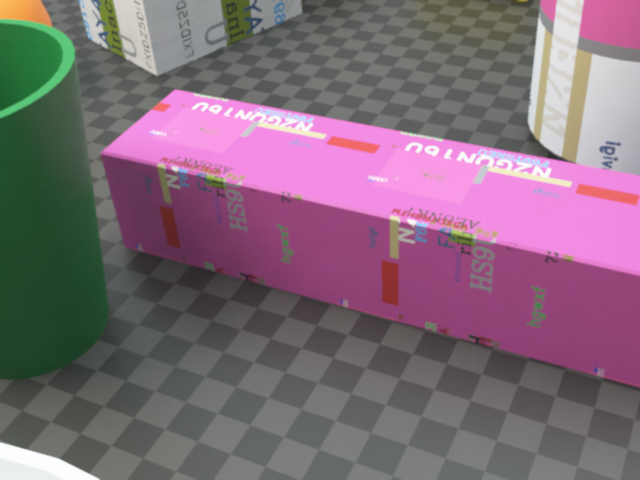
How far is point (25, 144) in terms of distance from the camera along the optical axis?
0.20 m

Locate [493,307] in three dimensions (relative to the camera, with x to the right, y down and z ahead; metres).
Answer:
(0.049, 0.019, 0.240)

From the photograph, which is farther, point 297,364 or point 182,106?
point 182,106

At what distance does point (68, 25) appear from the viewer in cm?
45.4

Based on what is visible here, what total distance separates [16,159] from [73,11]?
294mm

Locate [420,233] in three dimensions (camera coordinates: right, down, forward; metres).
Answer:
(0.028, -0.002, 0.235)

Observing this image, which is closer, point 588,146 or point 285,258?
point 285,258

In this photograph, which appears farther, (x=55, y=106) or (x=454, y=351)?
(x=454, y=351)

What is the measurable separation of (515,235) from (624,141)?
9.8cm

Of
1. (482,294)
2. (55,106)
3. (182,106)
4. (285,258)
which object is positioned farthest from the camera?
(182,106)

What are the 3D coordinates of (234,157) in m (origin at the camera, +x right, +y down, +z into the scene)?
(-0.027, -0.026, 0.265)

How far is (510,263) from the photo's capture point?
22.8 centimetres

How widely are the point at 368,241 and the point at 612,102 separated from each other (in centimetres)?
11.0

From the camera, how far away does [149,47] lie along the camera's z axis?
1.287ft

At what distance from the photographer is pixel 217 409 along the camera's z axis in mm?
238

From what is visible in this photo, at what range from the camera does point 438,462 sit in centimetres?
21.9

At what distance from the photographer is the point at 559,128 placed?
1.027ft

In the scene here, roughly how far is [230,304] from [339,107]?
12.9 cm

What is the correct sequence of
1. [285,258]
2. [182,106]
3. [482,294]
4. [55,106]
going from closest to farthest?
[55,106], [482,294], [285,258], [182,106]

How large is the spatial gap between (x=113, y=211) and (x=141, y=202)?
42 millimetres

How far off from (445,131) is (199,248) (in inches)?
4.85

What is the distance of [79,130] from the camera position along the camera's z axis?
224mm

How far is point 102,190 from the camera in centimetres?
32.8
